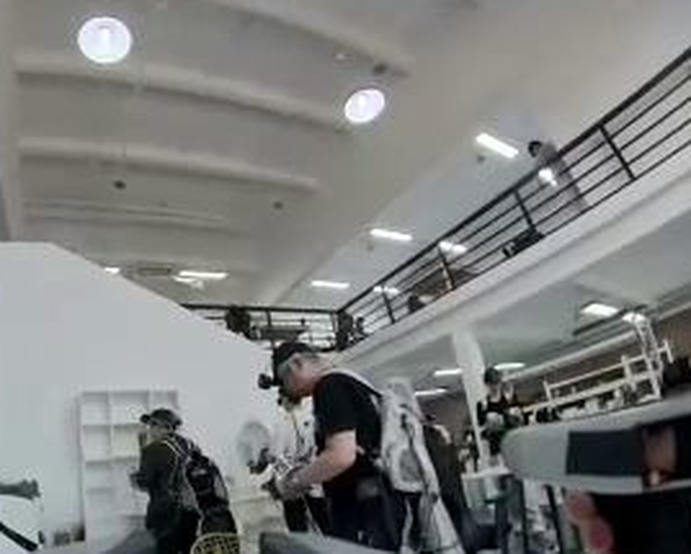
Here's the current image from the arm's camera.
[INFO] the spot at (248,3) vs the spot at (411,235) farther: the spot at (411,235)
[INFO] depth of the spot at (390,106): 7.23 m
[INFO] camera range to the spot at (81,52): 4.42 m
